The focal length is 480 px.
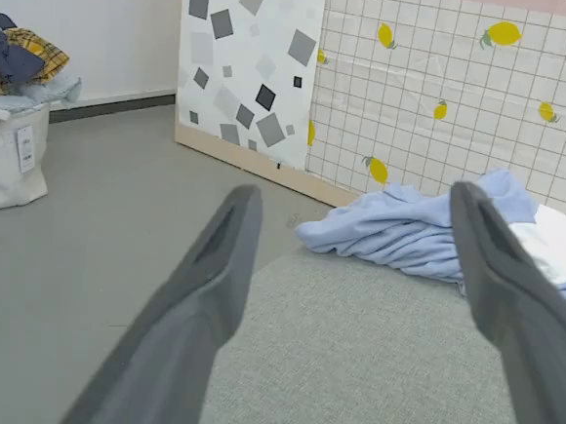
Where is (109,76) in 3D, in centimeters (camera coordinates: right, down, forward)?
(-65.6, -52.0, 185.2)

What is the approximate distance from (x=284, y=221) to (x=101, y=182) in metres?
0.543

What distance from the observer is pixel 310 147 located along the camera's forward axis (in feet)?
4.412

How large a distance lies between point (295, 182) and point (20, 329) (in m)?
0.777

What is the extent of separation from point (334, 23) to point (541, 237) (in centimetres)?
91.5

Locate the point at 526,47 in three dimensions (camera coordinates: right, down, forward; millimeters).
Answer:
(511, -346, 923)

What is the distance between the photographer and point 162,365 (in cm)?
7.4

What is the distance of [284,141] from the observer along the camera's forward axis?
139.3cm

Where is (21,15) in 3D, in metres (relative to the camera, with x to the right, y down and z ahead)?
(-0.820, -0.623, 1.527)

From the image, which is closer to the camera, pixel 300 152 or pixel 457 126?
pixel 457 126

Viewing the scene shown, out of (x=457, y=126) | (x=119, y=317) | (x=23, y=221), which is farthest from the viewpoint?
(x=23, y=221)

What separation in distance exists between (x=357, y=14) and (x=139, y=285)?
0.799 meters

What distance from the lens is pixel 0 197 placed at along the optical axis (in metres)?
1.210

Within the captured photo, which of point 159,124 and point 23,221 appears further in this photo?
point 159,124

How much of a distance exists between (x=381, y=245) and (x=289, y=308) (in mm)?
108

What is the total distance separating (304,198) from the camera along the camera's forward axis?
1.410 meters

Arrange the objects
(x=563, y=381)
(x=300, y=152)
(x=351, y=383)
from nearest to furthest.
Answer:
(x=563, y=381)
(x=351, y=383)
(x=300, y=152)

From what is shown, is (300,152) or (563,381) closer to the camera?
(563,381)

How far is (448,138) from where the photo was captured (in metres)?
1.095

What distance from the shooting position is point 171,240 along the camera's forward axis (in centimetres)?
117.7

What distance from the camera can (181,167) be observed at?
1.546 meters

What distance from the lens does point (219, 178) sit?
1482 millimetres

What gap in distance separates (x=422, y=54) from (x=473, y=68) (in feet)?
0.419
